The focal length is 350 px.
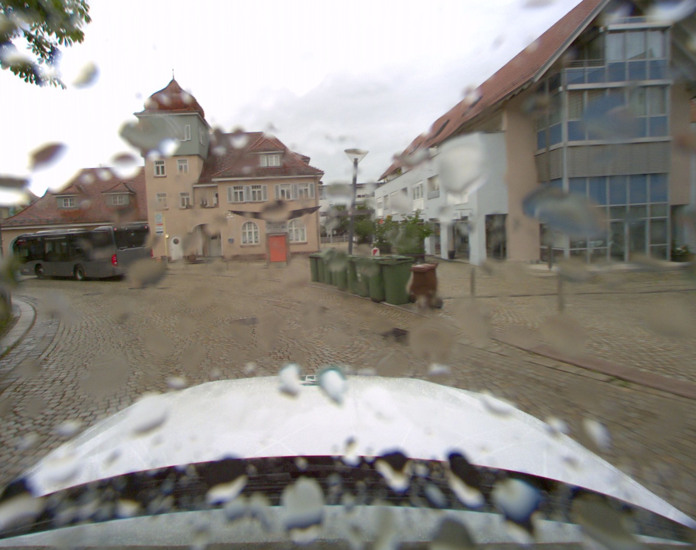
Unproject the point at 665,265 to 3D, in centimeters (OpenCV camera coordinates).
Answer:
(1478, -55, 1848)

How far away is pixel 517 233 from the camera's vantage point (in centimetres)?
2076

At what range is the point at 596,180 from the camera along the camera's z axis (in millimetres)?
18612

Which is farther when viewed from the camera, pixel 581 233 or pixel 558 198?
pixel 581 233

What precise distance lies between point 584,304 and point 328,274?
7183mm

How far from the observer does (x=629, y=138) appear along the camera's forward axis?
724 inches

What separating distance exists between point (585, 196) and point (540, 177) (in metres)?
2.44

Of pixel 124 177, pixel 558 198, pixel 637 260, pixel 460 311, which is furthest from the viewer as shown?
pixel 124 177

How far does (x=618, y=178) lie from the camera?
1873 centimetres

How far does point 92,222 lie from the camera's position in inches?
1187

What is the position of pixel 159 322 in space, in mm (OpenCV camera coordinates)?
(-4205, 1043, 7466)

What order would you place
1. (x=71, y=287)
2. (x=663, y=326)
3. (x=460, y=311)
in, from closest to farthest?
(x=663, y=326) → (x=460, y=311) → (x=71, y=287)

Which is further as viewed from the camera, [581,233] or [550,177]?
[581,233]

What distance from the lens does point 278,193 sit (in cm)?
2905

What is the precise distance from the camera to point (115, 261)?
17.4 m

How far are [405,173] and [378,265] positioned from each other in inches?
1078

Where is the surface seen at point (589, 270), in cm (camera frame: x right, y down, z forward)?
(1102, -28, 1776)

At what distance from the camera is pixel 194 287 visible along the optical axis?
14445mm

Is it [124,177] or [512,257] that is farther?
[124,177]

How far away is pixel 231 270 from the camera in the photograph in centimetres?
2070

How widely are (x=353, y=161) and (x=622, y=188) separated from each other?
15164mm

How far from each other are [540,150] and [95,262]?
82.2ft

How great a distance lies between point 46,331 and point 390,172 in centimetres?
4105
